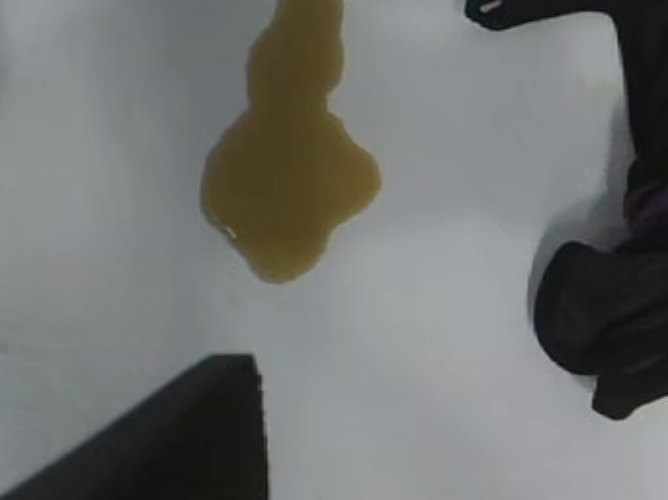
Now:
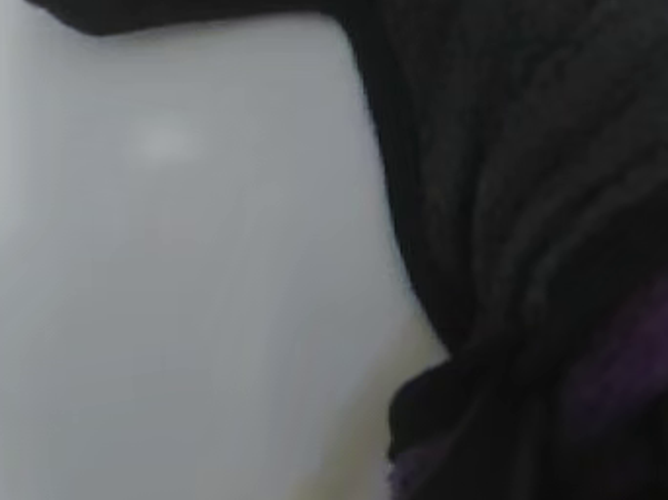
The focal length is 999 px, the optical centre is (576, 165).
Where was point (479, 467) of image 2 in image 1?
on the gripper
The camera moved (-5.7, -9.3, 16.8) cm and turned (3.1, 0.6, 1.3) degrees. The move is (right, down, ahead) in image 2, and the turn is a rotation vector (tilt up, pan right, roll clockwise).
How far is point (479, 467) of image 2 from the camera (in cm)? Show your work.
Same point in image 1: it moves with the camera, so can't triangulate
Depth ≈ 9.0 cm
